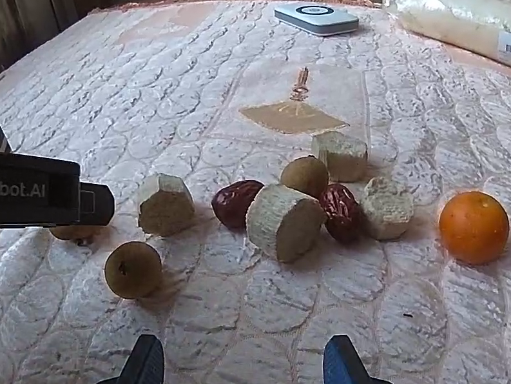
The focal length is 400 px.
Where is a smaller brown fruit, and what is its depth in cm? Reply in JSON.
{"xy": [307, 175], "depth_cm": 18.6}
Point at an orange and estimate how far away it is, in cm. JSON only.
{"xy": [475, 222], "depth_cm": 14.9}
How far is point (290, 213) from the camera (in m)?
0.160
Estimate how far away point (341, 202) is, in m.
0.174
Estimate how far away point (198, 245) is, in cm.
18.9
